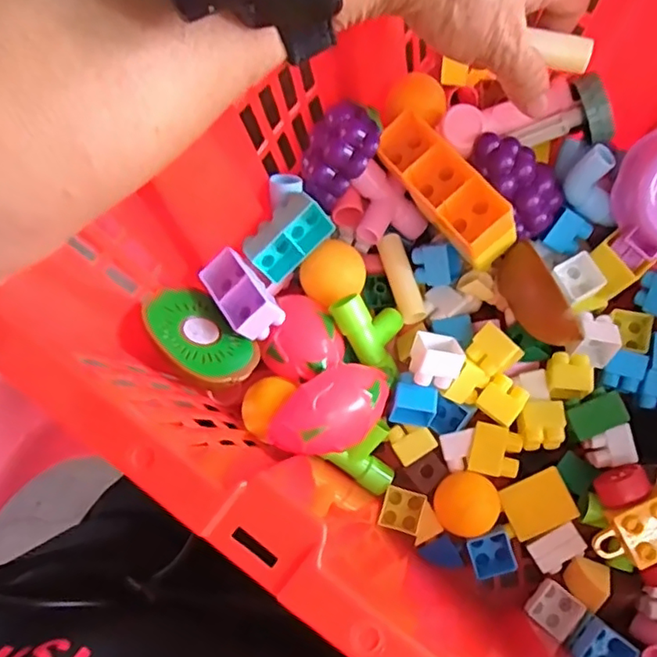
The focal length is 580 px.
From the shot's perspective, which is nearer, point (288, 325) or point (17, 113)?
point (17, 113)

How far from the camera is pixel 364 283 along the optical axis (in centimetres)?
35.6

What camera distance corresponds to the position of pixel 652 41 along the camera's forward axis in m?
0.310

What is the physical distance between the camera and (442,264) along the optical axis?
33.9cm

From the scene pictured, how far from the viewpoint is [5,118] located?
0.626 ft

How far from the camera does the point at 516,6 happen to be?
25.8 centimetres

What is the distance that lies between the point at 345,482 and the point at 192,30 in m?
0.230

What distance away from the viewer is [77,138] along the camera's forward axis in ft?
0.645

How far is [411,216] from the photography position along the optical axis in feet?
1.179

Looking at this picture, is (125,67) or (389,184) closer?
(125,67)

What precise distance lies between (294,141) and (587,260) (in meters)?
0.184

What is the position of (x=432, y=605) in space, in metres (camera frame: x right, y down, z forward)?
(0.059, 0.158, 0.310)

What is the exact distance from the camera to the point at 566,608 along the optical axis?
1.009 ft

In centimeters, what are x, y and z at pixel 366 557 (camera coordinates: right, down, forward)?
(2.2, 13.5, 32.6)

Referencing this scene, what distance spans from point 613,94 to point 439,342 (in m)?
0.178

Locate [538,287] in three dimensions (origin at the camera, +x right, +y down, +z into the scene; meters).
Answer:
(0.116, -0.022, 0.312)

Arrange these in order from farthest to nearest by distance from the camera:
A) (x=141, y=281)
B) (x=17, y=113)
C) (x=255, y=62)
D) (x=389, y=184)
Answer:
(x=389, y=184) → (x=141, y=281) → (x=255, y=62) → (x=17, y=113)

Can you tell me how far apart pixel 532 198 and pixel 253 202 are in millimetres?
157

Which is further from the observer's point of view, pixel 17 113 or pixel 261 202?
pixel 261 202

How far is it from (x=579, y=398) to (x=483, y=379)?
0.188 ft

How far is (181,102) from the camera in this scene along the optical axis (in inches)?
8.25

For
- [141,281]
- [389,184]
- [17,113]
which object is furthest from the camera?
[389,184]

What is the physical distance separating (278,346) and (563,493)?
183 mm
